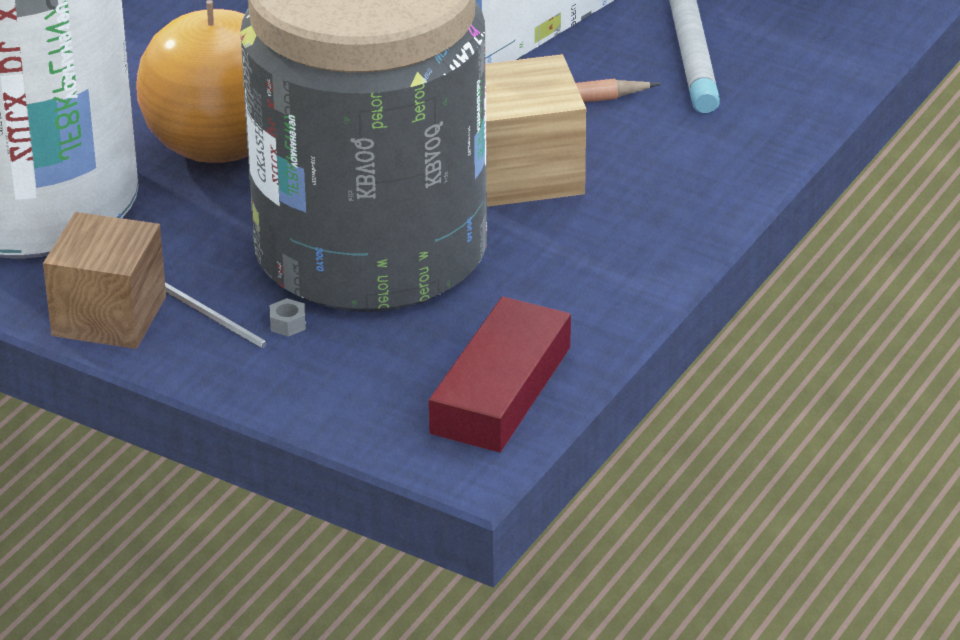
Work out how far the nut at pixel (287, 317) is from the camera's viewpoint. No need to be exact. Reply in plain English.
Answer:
46 in.
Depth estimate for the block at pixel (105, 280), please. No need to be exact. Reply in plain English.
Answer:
Around 45 in.
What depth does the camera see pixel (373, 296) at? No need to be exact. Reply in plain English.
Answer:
About 46 in from the camera.
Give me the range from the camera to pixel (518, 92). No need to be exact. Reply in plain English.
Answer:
48 in.
